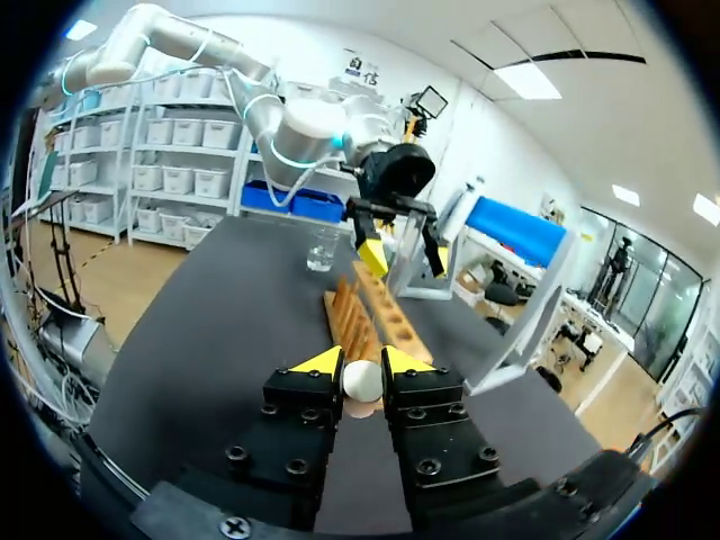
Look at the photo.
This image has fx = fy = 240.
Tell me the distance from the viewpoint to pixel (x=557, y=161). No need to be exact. 311 cm
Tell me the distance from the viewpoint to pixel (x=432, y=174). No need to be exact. 28 cm
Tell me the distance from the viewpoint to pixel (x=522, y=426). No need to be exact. 23 cm
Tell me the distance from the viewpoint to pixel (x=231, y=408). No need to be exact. 18 cm
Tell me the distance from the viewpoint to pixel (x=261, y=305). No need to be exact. 36 cm
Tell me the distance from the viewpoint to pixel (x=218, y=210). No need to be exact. 186 cm
